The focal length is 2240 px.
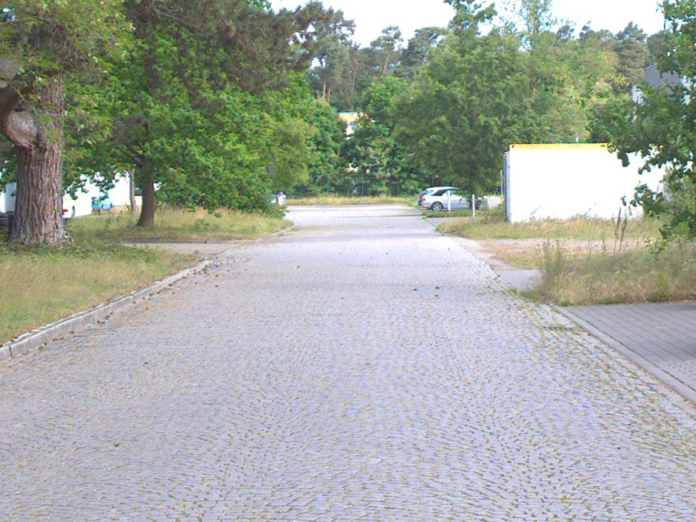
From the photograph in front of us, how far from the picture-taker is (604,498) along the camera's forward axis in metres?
11.6

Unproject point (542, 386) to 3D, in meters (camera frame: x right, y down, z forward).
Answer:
(1.59, 1.01, 18.31)

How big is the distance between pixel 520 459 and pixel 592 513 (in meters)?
2.22

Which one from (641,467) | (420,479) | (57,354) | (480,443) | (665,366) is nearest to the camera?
(420,479)

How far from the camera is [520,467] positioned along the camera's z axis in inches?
502

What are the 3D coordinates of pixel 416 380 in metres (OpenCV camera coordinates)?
(0.56, 0.97, 18.39)

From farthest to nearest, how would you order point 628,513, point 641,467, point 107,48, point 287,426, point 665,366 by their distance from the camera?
point 107,48 → point 665,366 → point 287,426 → point 641,467 → point 628,513

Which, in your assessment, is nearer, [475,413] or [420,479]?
[420,479]

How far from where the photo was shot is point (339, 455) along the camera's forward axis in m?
13.5

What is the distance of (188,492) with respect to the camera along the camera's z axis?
1165 centimetres

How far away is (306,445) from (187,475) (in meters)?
1.60

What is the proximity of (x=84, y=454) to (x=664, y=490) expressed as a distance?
3824mm

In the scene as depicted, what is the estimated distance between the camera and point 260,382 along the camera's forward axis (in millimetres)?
18269

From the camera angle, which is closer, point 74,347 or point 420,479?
point 420,479

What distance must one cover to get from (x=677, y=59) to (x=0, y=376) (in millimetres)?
15268

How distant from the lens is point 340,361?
20.6m

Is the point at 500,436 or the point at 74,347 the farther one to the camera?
the point at 74,347

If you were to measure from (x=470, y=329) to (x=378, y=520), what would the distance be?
612 inches

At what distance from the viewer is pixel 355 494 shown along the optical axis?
11503 millimetres

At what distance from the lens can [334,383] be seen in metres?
18.2

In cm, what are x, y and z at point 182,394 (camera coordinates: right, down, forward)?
(-127, 102, 1728)

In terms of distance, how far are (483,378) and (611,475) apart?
6.31 metres

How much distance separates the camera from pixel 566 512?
36.3ft
